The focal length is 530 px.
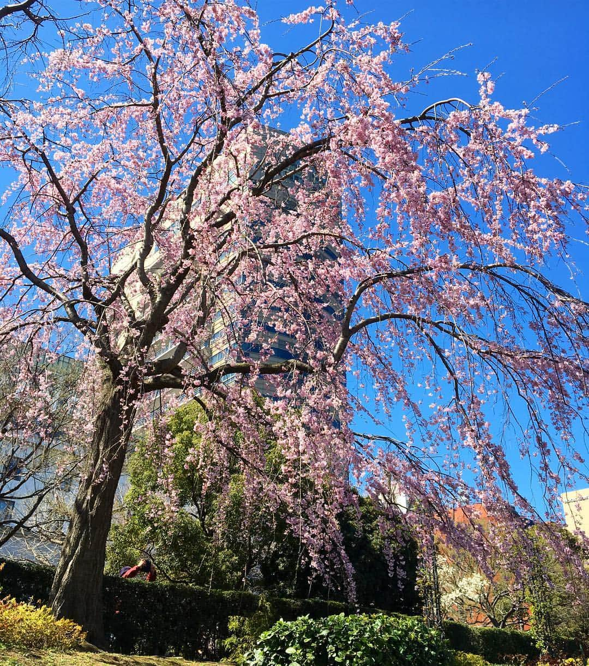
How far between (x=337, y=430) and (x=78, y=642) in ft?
11.6

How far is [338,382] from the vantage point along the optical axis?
6.38 metres

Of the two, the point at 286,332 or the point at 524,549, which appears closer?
the point at 524,549

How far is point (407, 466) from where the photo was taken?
22.9ft

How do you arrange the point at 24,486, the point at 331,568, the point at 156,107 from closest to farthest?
the point at 156,107
the point at 331,568
the point at 24,486

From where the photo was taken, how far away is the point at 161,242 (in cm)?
880

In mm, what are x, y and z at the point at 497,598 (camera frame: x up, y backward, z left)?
(-8914, -17766, -6800)

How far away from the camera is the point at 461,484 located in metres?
6.80

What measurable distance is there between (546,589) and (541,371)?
1045 centimetres

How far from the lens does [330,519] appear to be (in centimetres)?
719

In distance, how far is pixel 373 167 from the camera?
5922mm

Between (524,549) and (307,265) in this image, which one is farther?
(307,265)

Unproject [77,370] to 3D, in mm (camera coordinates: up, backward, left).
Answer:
(-866, -12367, 5065)

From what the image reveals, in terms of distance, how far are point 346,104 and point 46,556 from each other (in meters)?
14.3

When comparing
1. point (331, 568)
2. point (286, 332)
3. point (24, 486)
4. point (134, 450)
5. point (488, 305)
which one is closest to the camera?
point (488, 305)

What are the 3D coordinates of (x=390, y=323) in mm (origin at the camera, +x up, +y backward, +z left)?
(134, -7652, -1392)

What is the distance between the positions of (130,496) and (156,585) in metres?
5.34

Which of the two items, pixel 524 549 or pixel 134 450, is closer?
pixel 524 549

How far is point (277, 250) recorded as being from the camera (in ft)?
23.7

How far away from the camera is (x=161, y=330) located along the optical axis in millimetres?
7656

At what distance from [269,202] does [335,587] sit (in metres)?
10.2

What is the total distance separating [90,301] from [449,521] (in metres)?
5.52

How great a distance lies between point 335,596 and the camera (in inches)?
507
